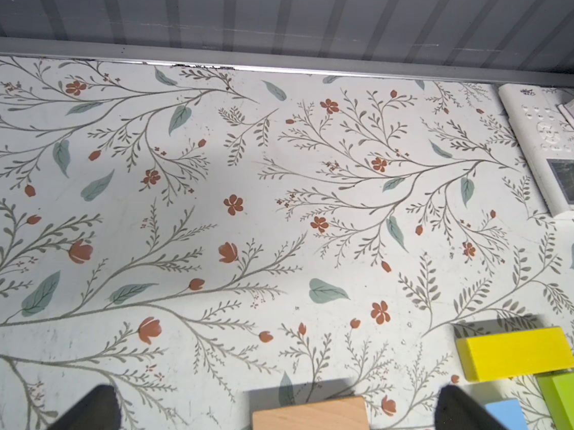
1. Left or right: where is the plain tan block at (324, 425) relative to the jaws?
Right.
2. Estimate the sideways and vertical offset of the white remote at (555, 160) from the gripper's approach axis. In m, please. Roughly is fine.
Right by 0.29 m; down by 0.03 m.
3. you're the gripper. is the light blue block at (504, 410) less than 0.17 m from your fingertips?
No.
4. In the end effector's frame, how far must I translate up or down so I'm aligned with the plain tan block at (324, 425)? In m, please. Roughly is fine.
Down by 0.13 m.
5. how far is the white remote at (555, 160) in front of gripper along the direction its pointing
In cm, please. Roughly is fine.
27 cm.
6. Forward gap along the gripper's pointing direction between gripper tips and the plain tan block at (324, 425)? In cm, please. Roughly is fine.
7 cm.
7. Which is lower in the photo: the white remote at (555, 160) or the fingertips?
The fingertips.
